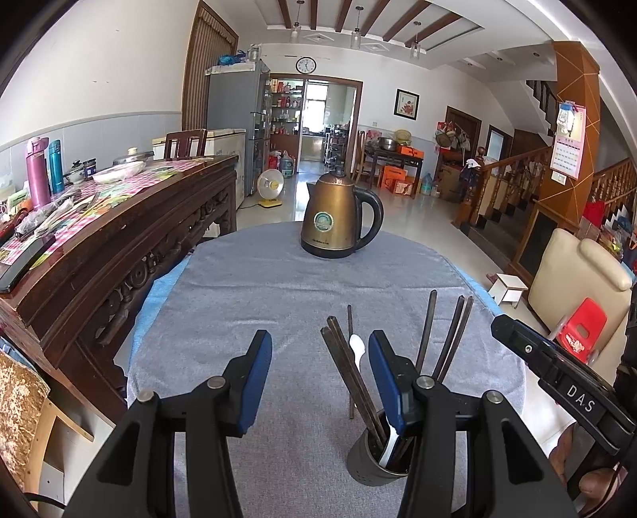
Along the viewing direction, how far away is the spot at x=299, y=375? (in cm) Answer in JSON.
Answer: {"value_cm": 35.2}
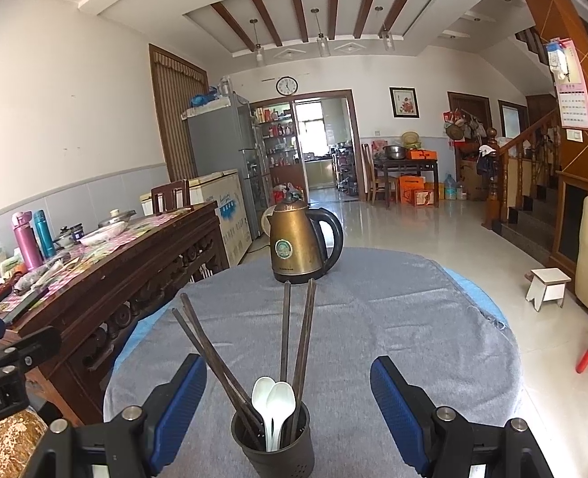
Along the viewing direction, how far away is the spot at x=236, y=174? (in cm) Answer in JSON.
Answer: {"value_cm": 282.3}
